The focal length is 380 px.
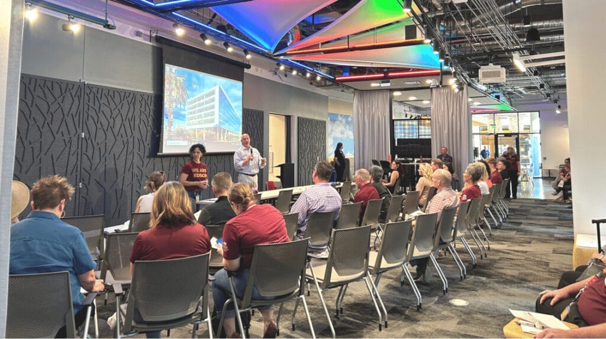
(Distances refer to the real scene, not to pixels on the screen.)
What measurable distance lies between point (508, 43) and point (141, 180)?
8.71 metres

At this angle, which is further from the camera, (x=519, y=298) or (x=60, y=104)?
(x=60, y=104)

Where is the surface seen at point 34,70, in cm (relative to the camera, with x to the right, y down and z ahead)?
(-413, -153, 579)

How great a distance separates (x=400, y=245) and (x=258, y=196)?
9.04 ft

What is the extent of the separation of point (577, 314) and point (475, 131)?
832 inches

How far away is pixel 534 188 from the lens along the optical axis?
15.1m

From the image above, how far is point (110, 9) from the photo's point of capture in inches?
271

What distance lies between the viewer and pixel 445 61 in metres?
8.17

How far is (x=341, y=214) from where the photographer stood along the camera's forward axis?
14.5 ft

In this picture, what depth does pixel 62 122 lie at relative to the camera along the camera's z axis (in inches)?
243

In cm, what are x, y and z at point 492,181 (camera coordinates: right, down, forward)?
(420, 26, 835)

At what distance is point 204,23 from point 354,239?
7.00 meters

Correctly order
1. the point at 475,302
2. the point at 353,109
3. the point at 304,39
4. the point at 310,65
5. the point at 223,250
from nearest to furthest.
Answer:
the point at 223,250
the point at 475,302
the point at 304,39
the point at 310,65
the point at 353,109

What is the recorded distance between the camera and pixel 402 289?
156 inches

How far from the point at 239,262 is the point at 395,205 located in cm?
333

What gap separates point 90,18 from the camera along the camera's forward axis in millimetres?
5625

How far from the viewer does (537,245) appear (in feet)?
19.6

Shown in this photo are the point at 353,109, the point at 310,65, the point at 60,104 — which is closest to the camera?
the point at 60,104

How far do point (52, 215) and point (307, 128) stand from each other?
11.7 meters

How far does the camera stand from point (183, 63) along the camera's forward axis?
26.7 feet

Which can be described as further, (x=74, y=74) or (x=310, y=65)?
(x=310, y=65)

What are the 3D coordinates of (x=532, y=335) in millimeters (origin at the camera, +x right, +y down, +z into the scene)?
(1110, 800, 1819)

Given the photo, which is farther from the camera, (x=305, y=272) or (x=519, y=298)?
(x=519, y=298)
